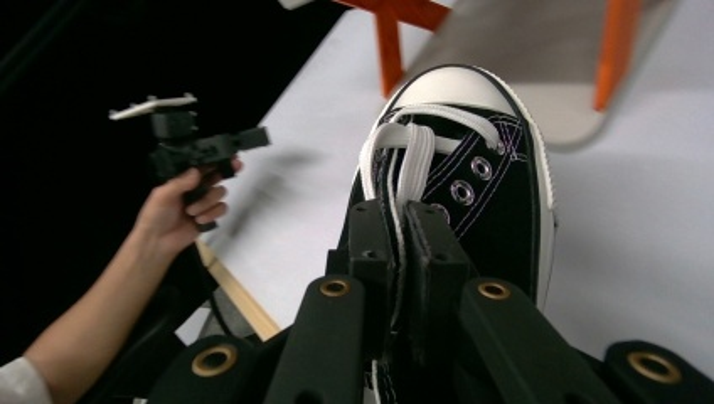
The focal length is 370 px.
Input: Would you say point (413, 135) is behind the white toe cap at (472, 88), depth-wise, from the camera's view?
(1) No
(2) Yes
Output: (1)
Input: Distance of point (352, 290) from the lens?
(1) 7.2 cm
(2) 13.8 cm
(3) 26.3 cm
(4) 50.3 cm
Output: (1)
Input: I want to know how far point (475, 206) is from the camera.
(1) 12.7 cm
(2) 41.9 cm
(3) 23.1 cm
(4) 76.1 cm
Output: (1)
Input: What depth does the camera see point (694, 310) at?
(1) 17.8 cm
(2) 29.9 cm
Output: (1)
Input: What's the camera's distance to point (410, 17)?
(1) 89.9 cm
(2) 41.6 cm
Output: (2)
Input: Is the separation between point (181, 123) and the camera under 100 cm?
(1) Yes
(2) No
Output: (1)
